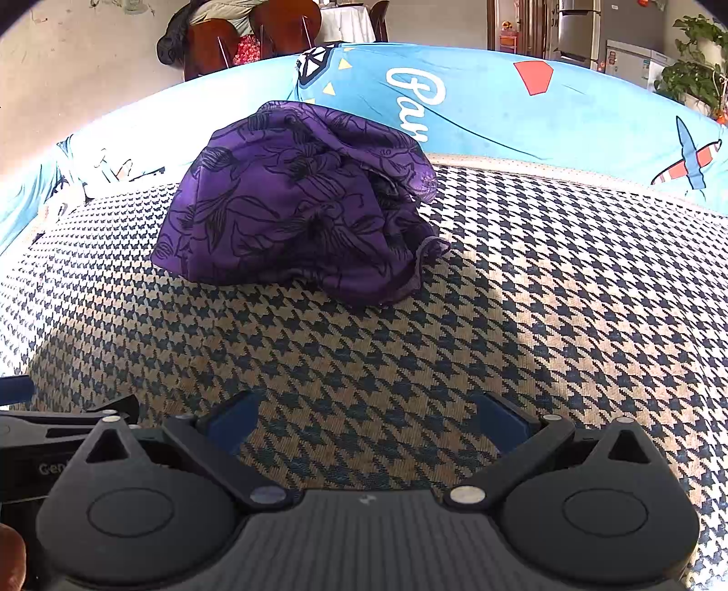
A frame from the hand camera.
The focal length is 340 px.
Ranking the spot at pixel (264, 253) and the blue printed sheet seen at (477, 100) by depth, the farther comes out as the blue printed sheet seen at (477, 100).
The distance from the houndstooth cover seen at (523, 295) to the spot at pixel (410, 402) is 14 cm.
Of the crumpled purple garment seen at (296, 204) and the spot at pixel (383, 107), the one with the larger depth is the spot at pixel (383, 107).
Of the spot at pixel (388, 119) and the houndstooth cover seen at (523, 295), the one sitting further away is the spot at pixel (388, 119).
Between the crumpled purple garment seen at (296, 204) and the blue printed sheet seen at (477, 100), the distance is 32 cm.
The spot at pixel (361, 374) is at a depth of 23 cm.
